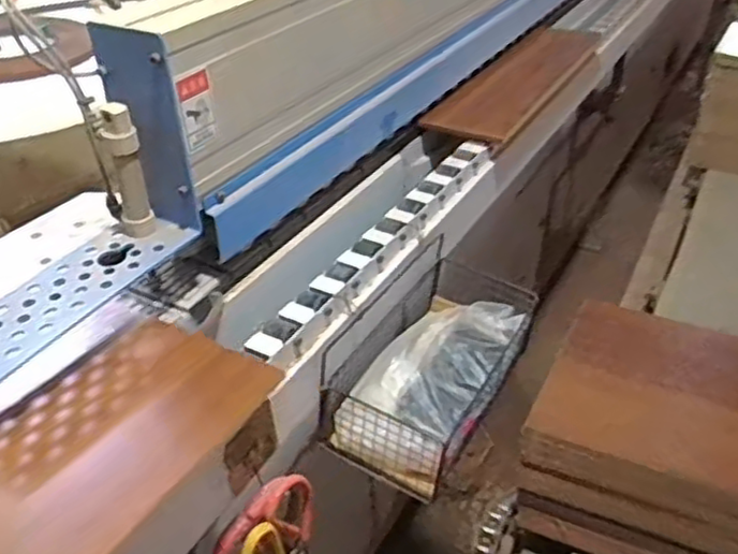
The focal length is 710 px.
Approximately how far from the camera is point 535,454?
675 mm

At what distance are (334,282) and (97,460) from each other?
0.862 ft

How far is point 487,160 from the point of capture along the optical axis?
0.951 m

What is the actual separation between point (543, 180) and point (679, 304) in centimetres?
65.9

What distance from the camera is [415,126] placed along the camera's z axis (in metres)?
1.008

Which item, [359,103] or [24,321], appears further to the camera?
[359,103]

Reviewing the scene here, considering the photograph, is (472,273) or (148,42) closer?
(148,42)

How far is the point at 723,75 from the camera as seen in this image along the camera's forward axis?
140.5 centimetres

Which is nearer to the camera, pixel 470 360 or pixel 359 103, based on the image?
pixel 470 360

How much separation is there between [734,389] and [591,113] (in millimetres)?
1222

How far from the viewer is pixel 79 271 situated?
60.0cm

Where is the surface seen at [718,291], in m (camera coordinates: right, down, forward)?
(0.633, 0.026, 1.262)

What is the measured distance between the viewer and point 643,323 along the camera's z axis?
2.688ft

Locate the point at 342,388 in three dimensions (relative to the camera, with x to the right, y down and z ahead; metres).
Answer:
(-0.026, 0.109, 0.697)

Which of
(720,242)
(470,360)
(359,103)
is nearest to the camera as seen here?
(470,360)

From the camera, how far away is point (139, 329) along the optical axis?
2.074 ft

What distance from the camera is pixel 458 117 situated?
3.371 feet

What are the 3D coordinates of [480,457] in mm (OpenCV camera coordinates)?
(269, 438, 1708)

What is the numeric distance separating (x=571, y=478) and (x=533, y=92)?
591 millimetres

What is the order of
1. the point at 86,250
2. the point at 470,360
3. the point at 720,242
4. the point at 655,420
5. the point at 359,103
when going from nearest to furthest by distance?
the point at 86,250 → the point at 655,420 → the point at 470,360 → the point at 359,103 → the point at 720,242

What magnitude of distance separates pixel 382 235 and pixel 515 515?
0.321m

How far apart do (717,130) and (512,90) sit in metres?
0.751

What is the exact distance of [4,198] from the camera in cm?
254.0
